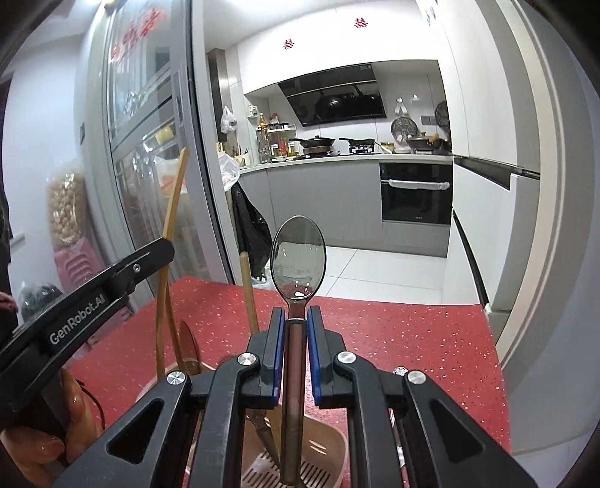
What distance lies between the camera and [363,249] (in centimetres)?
190.4

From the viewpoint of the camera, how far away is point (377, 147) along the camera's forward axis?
1.726 m

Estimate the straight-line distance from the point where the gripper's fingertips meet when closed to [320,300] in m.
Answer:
0.331

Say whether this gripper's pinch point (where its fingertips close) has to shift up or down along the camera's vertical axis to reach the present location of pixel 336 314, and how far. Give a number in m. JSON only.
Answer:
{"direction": "down", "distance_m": 0.068}

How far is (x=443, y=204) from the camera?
4.554 feet

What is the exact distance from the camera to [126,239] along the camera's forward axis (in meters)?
0.892

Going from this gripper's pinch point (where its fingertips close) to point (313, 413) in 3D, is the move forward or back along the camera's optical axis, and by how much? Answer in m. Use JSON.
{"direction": "forward", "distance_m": 0.109}

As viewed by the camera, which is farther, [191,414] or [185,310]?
[185,310]

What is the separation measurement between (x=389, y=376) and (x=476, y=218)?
2.301 ft

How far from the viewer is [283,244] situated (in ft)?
0.455

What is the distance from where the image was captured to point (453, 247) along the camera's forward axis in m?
0.918

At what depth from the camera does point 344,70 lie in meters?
1.385

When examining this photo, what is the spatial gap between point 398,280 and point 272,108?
2.167 m

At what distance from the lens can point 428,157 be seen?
1312 millimetres

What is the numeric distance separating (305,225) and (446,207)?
1.696 meters

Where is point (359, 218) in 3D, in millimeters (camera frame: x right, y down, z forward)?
(527, -310, 1802)

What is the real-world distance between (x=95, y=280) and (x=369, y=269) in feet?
5.477

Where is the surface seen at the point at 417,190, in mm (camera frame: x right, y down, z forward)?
(899, -479, 1452)

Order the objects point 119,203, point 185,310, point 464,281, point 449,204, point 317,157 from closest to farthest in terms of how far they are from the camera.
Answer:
point 185,310, point 464,281, point 119,203, point 449,204, point 317,157

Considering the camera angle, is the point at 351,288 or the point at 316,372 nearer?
the point at 316,372

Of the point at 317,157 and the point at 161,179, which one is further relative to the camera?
the point at 317,157

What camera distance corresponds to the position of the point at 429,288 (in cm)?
127.8

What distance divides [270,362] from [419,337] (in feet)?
1.058

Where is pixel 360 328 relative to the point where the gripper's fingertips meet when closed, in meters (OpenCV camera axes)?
(0.109, 0.083, 0.230)

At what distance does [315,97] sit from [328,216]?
121.0 cm

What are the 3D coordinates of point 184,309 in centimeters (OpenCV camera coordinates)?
(-25.0, 12.2, 47.8)

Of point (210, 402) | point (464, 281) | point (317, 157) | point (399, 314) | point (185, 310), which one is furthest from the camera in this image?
point (317, 157)
